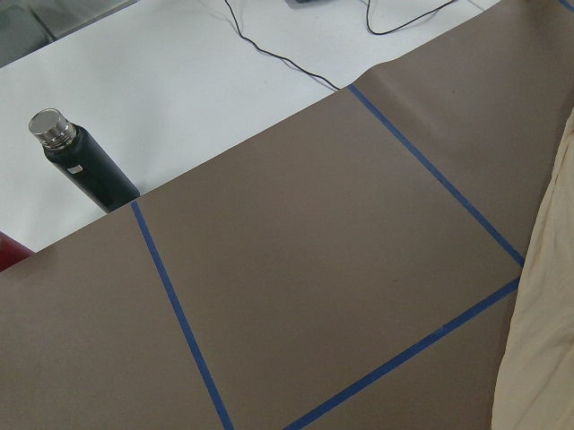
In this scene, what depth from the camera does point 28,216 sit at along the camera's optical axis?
0.804 m

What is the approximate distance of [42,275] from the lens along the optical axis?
2.011 feet

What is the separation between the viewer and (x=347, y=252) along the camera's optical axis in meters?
0.557

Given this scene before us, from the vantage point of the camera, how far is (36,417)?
1.688 ft

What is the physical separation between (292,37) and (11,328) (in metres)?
0.775

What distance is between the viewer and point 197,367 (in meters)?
0.514

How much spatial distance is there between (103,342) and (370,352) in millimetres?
345

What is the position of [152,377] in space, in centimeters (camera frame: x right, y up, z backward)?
(-16.7, -19.9, -51.7)

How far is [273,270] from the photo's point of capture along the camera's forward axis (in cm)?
56.0

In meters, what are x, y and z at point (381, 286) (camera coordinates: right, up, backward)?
(0.119, -0.087, -0.528)

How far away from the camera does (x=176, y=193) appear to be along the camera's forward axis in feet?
2.127

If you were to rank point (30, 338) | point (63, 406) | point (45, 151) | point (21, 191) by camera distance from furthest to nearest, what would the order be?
point (21, 191) → point (45, 151) → point (30, 338) → point (63, 406)

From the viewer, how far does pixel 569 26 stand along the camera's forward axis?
688mm

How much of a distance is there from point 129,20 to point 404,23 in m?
0.681

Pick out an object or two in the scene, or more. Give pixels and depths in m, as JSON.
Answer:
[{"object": "black bottle", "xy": [85, 169], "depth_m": 0.637}]

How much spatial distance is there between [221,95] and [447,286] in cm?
60.6

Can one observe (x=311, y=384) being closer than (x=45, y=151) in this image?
Yes

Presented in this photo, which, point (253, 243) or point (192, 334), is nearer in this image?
point (192, 334)
